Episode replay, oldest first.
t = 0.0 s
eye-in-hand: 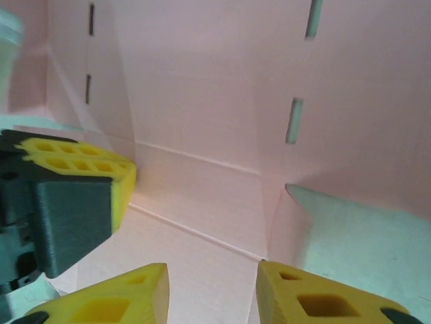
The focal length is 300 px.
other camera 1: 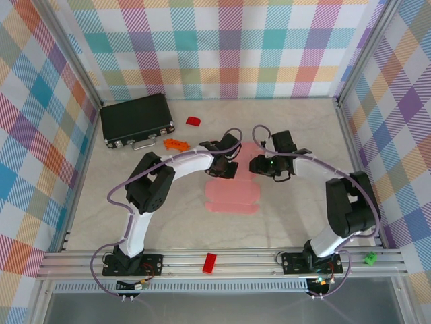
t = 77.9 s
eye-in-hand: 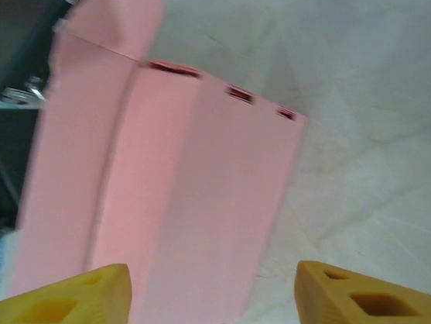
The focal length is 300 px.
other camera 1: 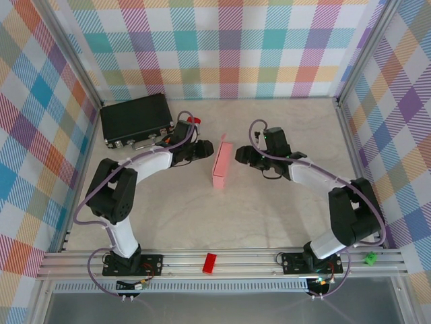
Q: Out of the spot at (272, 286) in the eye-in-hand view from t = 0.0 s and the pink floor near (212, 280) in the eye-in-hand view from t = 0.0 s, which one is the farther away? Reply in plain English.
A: It's the pink floor near (212, 280) in the eye-in-hand view from t = 0.0 s.
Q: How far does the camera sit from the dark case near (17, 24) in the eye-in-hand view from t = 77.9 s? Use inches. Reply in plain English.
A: Roughly 16 inches.
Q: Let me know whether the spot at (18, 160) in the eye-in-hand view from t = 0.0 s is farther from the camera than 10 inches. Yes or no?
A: No
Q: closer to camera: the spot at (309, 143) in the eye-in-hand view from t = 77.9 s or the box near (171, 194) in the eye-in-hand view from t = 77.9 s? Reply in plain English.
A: It looks like the box near (171, 194) in the eye-in-hand view from t = 77.9 s is nearer.
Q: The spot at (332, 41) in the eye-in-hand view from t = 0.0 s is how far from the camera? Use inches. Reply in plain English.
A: 5 inches or so.
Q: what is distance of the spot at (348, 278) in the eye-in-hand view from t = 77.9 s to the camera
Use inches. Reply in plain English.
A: About 3 inches from the camera.
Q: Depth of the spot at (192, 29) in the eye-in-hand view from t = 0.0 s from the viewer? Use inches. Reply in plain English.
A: It's roughly 6 inches from the lens.
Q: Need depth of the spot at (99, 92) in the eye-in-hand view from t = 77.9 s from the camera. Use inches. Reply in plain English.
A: Close to 5 inches.
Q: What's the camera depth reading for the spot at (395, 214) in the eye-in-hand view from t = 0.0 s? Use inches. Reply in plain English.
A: 5 inches, roughly.
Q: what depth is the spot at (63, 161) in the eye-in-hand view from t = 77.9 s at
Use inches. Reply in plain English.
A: I'd say 5 inches.
